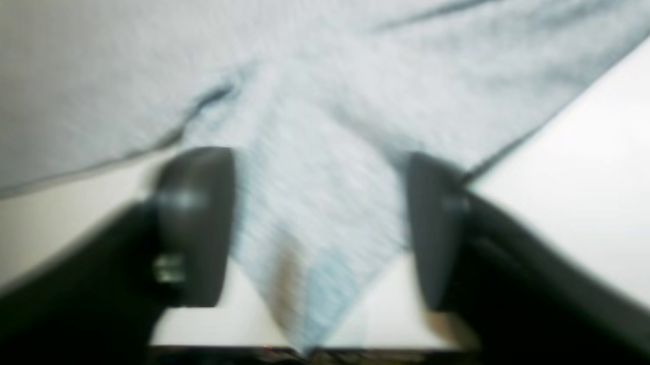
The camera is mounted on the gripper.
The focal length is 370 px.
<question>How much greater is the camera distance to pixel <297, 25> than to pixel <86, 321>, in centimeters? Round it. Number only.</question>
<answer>13</answer>
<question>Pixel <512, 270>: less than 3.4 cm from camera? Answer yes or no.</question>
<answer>No.</answer>
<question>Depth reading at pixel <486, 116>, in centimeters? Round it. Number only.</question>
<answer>14</answer>
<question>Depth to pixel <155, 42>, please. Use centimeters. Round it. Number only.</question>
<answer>26</answer>
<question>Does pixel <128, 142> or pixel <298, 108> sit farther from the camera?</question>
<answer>pixel <128, 142></answer>
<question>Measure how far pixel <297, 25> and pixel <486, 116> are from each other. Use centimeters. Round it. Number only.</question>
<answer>11</answer>
